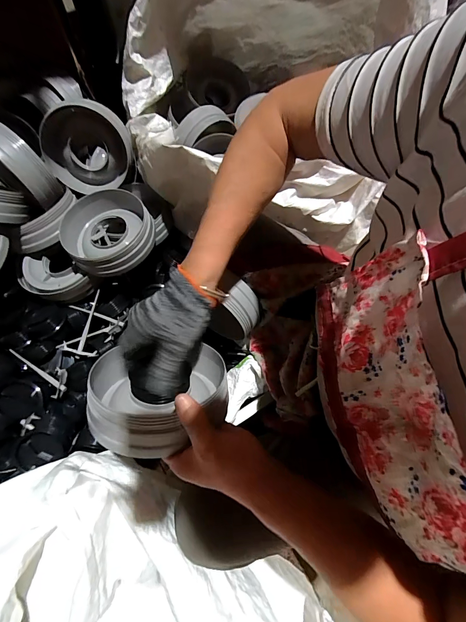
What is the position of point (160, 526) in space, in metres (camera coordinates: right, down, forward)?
(-0.089, 0.264, 0.371)

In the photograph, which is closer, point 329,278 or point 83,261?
point 329,278

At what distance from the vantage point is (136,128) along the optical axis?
60.8cm

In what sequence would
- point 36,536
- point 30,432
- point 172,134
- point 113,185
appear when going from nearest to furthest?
point 36,536 < point 30,432 < point 172,134 < point 113,185

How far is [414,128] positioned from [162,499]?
19.08 inches

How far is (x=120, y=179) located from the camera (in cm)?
65.5

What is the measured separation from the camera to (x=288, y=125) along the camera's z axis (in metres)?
0.294

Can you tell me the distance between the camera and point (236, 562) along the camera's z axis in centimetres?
34.1

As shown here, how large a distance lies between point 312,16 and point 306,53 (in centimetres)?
14.7

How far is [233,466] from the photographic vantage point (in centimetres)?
27.2

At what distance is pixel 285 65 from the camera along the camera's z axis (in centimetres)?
85.8

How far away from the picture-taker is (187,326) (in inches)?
11.96

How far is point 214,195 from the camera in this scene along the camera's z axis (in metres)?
0.318

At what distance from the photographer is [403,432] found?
0.760 ft

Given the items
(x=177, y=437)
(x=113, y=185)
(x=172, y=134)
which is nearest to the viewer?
(x=177, y=437)

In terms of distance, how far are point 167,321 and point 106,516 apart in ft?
0.957

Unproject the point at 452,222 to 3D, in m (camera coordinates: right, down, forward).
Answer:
(0.143, -0.057, 0.197)

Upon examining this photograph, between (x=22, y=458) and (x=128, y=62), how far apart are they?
76.8 centimetres

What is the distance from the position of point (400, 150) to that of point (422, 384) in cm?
16.7

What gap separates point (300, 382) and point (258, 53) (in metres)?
0.863

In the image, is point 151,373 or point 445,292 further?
point 151,373

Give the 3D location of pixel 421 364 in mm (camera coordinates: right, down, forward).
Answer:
(119, 33, 190)

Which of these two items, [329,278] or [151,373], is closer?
[151,373]
